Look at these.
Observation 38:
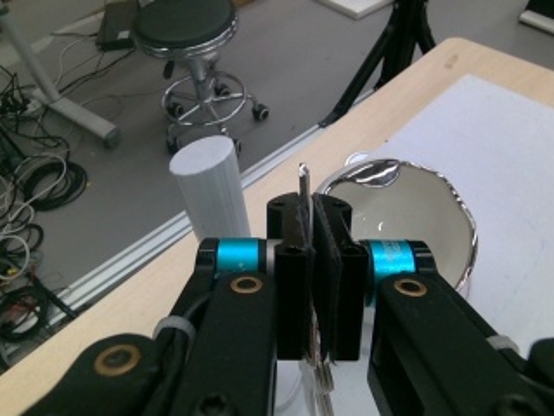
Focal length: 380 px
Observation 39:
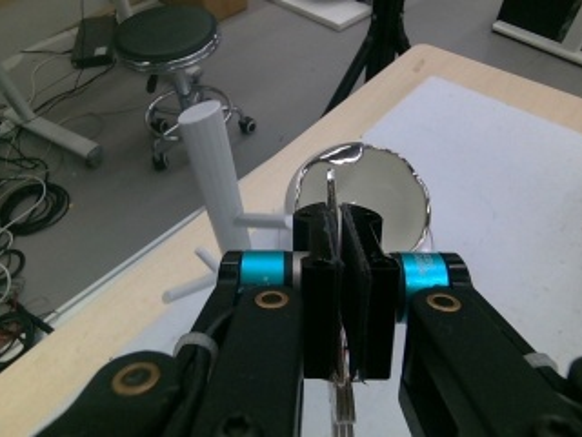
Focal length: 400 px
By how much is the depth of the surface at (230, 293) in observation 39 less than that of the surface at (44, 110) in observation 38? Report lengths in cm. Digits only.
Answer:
150.8
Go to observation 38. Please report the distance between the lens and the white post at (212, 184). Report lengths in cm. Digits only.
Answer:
10.7
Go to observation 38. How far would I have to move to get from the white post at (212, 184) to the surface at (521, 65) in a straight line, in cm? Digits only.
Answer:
65.6
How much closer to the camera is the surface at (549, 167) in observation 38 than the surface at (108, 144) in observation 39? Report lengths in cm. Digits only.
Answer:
112.0
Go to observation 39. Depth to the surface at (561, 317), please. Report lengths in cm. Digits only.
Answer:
37.4
